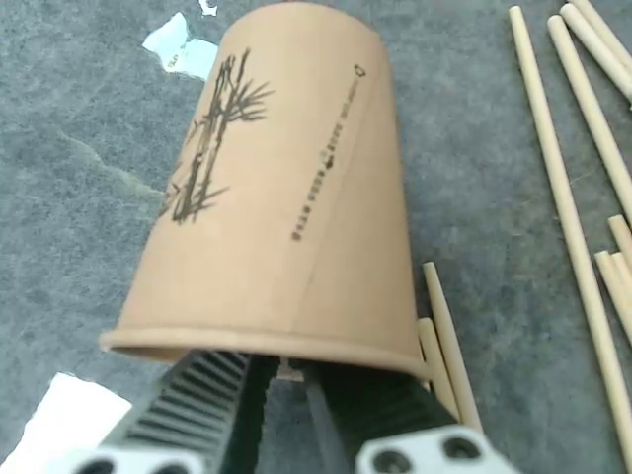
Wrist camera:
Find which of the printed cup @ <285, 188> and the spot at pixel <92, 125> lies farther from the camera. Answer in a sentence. Comparing how far the printed cup @ <285, 188> and the spot at pixel <92, 125> are from the camera, the farther is the spot at pixel <92, 125>.
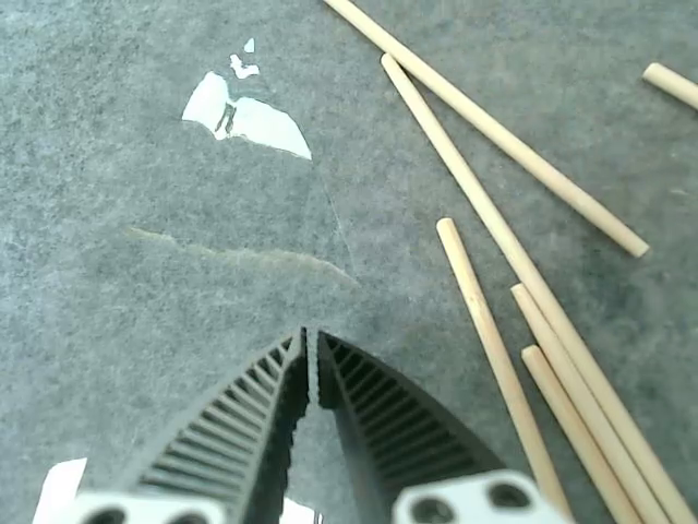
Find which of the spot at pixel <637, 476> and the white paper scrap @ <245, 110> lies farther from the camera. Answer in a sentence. Comparing how far the spot at pixel <637, 476> and the white paper scrap @ <245, 110> are from the camera, the farther is the white paper scrap @ <245, 110>.
